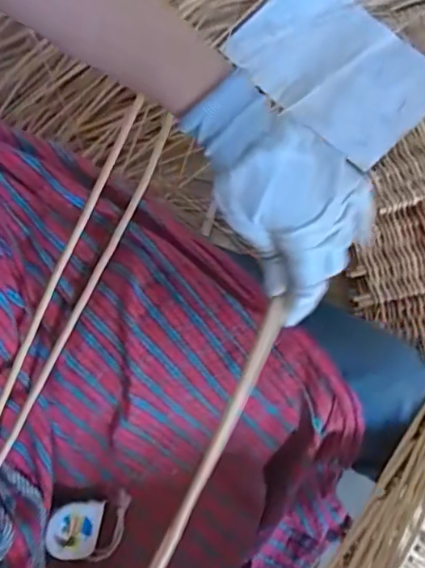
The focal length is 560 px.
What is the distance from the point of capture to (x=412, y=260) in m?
0.804

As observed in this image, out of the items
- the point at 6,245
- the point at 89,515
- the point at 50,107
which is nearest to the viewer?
the point at 6,245

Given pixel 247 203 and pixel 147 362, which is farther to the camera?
pixel 147 362

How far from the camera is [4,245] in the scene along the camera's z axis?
1.465ft

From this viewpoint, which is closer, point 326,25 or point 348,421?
point 348,421

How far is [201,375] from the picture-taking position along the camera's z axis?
1.553 feet

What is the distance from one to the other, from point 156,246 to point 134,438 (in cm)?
17.1

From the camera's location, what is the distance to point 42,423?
0.463 meters

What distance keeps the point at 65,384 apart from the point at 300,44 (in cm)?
66.2

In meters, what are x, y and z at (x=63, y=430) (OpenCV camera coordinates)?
(-0.134, 0.133, 0.505)

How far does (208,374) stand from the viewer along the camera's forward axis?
1.548 feet

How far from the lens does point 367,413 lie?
46.8cm

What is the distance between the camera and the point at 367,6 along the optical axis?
910mm

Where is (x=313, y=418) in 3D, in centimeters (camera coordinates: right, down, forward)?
(8.4, 11.1, 45.5)

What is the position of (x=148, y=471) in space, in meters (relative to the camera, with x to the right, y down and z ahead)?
(-0.059, 0.173, 0.514)

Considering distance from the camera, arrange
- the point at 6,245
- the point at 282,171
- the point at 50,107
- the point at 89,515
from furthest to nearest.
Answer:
1. the point at 50,107
2. the point at 89,515
3. the point at 6,245
4. the point at 282,171

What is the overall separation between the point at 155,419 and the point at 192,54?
298mm

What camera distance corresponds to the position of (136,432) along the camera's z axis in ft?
1.615

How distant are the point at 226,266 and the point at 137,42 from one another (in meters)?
0.195

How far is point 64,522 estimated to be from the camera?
0.512m

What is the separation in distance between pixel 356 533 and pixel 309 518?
0.932ft

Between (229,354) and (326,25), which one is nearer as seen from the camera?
(229,354)

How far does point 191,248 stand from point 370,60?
550mm
